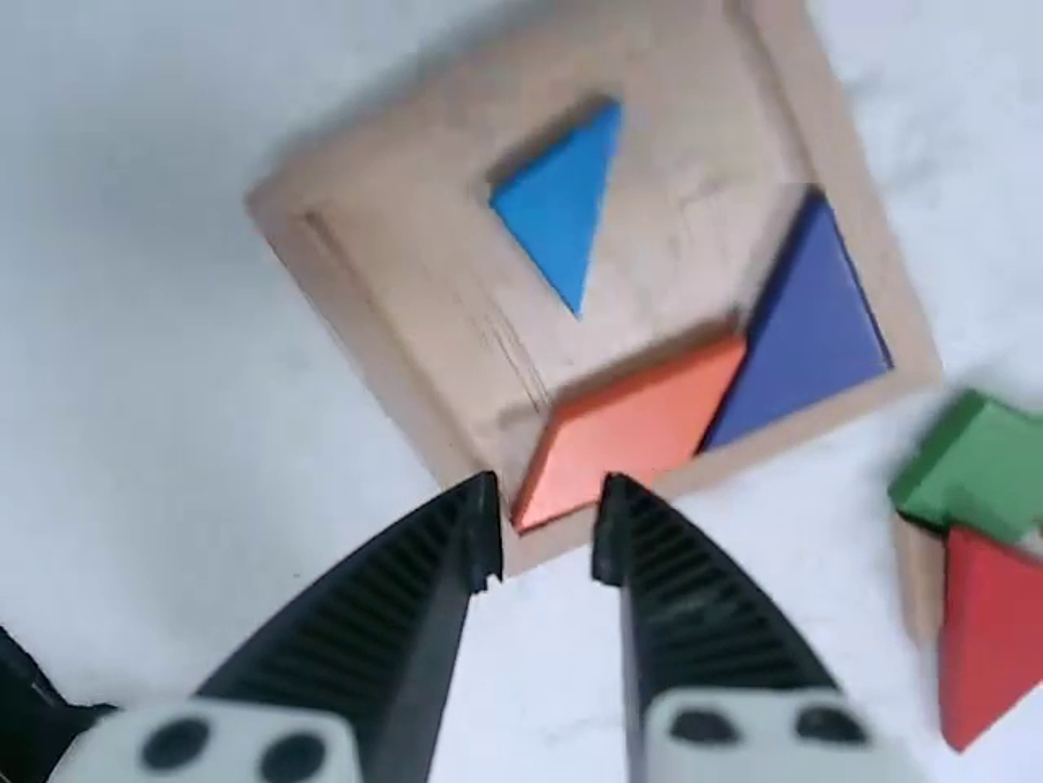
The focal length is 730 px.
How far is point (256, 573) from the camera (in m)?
0.208
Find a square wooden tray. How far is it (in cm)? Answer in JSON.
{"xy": [310, 245], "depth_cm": 16.8}
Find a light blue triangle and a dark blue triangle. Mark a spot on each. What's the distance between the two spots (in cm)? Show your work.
Light blue triangle: at (563, 204), depth ≈ 15.8 cm
Dark blue triangle: at (807, 328), depth ≈ 17.2 cm
Offset across the image ≈ 6.3 cm
Depth offset = 17.2 - 15.8 = 1.4 cm
Straight-line distance = √(offset across the image² + depth offset²) = √(6.3² + 1.4²) = 6.5 cm
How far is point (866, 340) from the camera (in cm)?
17.3
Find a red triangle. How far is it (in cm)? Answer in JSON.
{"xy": [985, 630], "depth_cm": 19.8}
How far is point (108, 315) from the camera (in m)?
0.178
